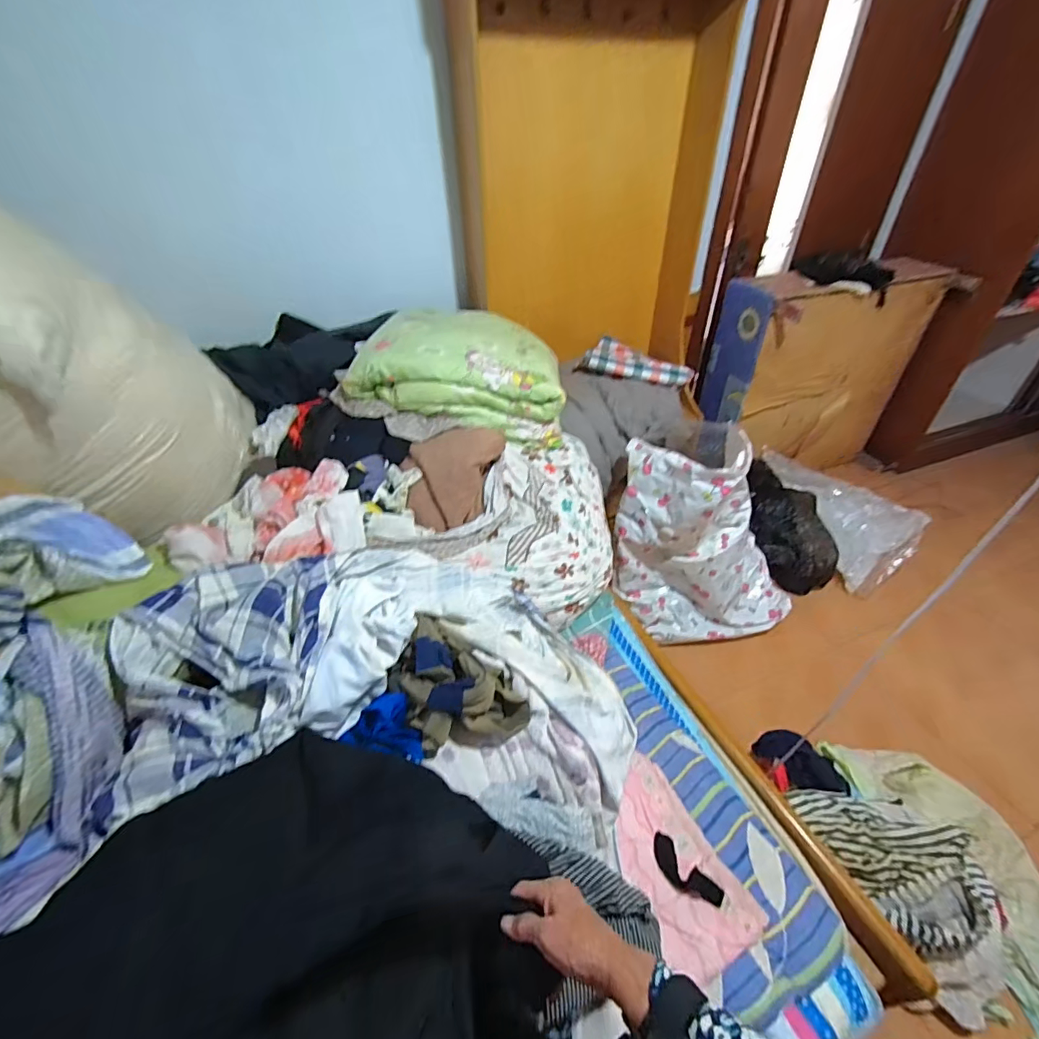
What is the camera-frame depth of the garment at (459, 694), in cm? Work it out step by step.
Opposite edges: (420, 615), (491, 746)
Physical span across the view ≈ 21.9 cm
Apparent span = √((491 - 420)² + (746 - 615)²) = 149 px
Focal length ≈ 480 px
Depth = focal length · physical span / apparent span = 480 · 21.9 / 149 = 70.6 cm
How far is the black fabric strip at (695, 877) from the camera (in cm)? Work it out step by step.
Opposite edges: (653, 841), (720, 907)
Physical span across the view ≈ 14.9 cm
Apparent span = √((720 - 653)² + (907 - 841)²) = 94 px
Depth = focal length · physical span / apparent span = 480 · 14.9 / 94 = 76.1 cm
